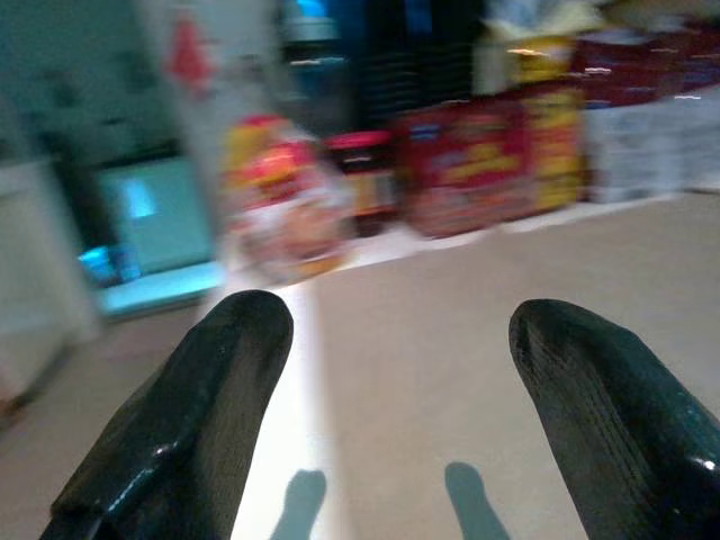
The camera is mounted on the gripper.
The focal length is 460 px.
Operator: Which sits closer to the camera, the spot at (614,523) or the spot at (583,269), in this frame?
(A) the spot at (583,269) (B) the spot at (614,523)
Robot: (B)
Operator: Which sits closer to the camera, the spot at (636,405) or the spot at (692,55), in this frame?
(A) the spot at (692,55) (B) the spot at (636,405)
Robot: (B)
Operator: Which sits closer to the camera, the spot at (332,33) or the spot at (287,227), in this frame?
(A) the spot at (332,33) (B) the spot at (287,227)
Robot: (B)
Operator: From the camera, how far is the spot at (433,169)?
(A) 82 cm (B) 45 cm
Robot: (B)
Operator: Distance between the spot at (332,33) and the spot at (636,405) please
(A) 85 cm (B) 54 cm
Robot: (B)
